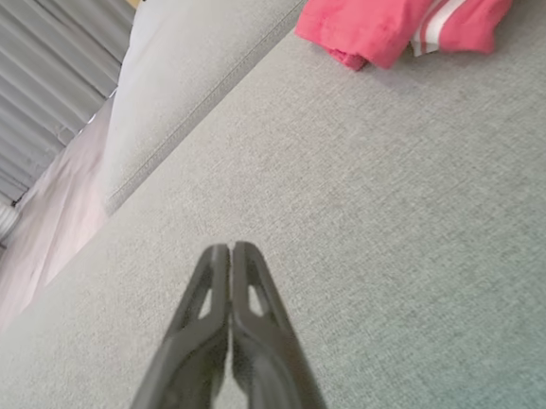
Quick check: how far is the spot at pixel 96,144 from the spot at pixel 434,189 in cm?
299.5 centimeters
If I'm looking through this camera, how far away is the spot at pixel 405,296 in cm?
17.7 centimeters
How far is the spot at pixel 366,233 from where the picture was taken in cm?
20.4 centimeters
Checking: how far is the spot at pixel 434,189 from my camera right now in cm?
19.5 centimeters
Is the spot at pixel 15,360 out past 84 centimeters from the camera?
nope
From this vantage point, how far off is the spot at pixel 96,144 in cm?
291.3 centimeters
